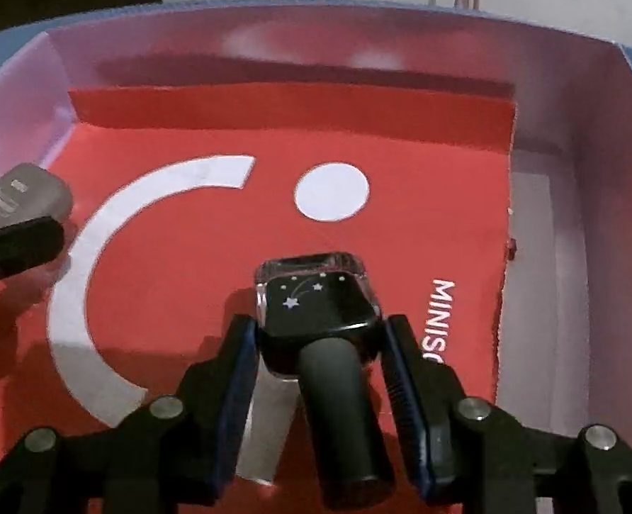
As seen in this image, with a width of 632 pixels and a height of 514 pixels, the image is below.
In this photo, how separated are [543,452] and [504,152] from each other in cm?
14.9

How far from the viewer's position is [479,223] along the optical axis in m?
0.17

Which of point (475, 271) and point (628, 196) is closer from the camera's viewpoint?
point (628, 196)

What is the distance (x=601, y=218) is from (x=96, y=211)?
233 mm

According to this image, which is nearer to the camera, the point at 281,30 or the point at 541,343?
the point at 541,343

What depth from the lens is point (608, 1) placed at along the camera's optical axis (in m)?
0.94

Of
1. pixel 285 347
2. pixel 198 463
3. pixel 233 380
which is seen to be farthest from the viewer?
pixel 285 347

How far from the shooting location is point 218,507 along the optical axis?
12.3 centimetres

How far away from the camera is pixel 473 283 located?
0.16 metres

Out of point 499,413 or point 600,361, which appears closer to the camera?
point 499,413

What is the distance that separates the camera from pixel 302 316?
0.12 m

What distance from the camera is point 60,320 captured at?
6.70 inches

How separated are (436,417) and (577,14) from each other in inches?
57.56

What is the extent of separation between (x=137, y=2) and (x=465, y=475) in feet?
5.15

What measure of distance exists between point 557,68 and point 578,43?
0.61 inches

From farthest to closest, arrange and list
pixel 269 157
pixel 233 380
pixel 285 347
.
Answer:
1. pixel 269 157
2. pixel 285 347
3. pixel 233 380

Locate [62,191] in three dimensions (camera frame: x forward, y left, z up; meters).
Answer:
(0.162, 0.109, 0.026)

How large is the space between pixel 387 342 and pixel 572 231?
0.362 feet

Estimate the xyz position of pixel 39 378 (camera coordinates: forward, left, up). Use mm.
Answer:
(153, 117, -55)

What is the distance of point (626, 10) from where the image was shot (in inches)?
36.96

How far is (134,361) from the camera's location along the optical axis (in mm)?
157

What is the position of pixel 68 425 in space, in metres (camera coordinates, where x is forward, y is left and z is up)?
(0.141, 0.096, -0.068)

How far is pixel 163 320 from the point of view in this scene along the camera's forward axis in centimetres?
16.6
